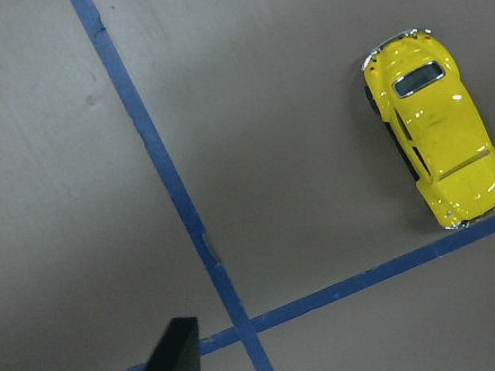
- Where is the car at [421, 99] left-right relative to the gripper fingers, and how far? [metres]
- right 0.040 m
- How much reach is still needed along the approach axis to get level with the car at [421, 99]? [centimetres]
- 10.8 cm
